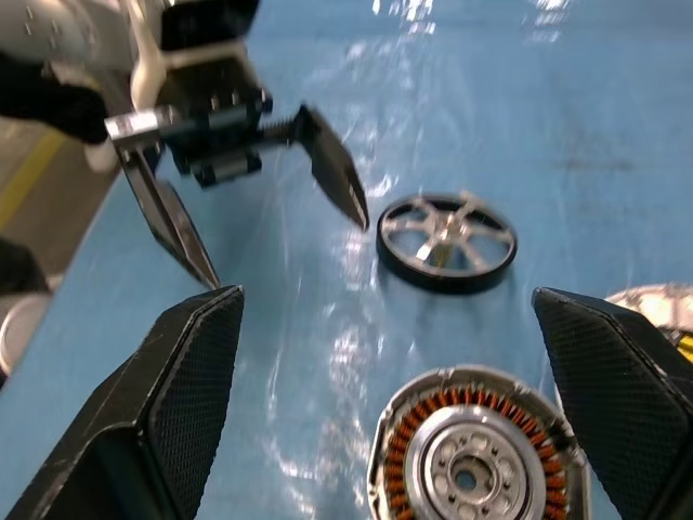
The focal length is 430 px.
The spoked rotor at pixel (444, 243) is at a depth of 0.258 metres.
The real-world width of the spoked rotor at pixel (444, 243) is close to 0.087 metres.
